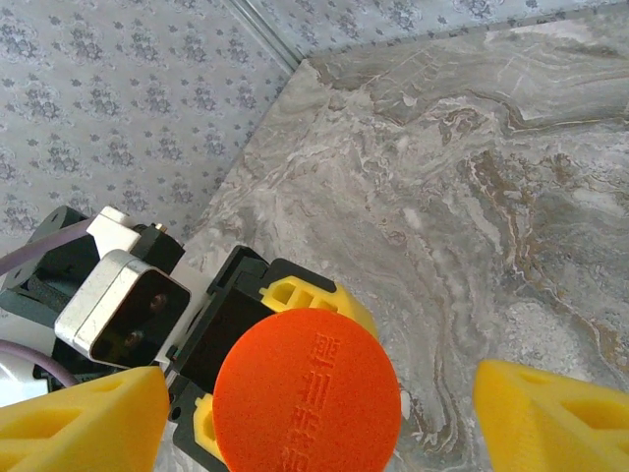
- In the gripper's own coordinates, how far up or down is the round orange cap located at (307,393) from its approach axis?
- Down 0.3 inches
